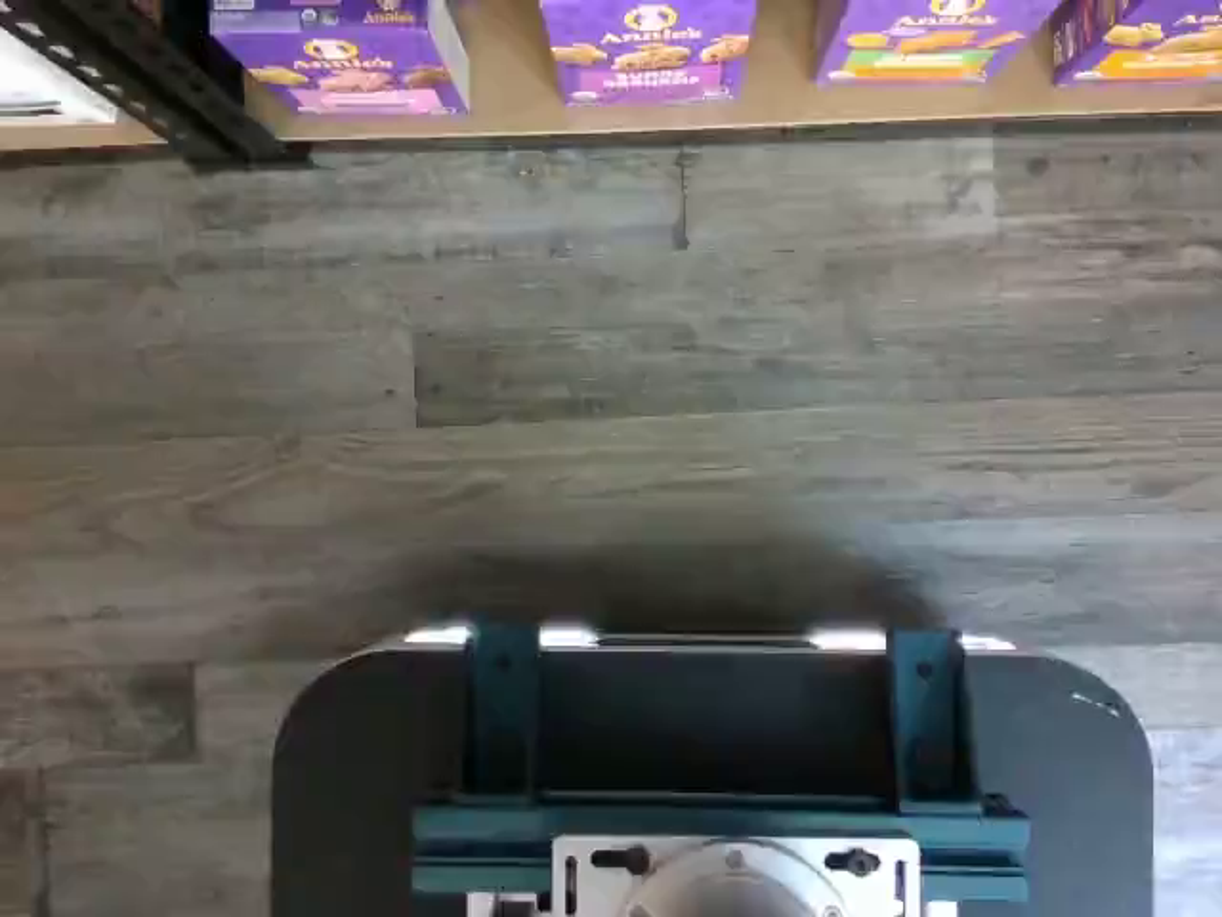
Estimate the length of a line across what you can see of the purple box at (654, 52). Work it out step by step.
Actual size: about 13.7 cm
Edge pixels: (552, 52), (745, 52)
Size in pixels = 745 - 552 = 193 px
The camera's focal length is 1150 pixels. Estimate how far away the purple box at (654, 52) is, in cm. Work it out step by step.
Depth = focal length * actual size / size in pixels = 1150 * 13.7 / 193 = 81.6 cm
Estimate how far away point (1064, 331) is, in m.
0.98
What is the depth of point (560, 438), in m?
0.99
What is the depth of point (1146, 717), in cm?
97.6
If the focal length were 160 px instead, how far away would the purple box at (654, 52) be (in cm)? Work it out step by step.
Depth = focal length * actual size / size in pixels = 160 * 13.7 / 193 = 11.4 cm
